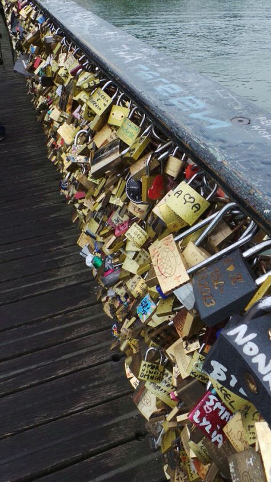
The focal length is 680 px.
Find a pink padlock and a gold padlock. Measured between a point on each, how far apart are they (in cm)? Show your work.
Pink padlock: at (211, 417), depth ~ 68.8 cm
Gold padlock: at (151, 369), depth ~ 85.6 cm
Gap in the image plane ~ 6.0 cm
Depth gap = 85.6 - 68.8 = 16.8 cm
Straight-line distance = sqrt(gap in the image plane**2 + depth gap**2) = sqrt(6.0**2 + 16.8**2) = 17.8 cm
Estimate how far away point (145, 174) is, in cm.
80.9
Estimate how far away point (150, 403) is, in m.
0.918
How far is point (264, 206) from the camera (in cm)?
56.2
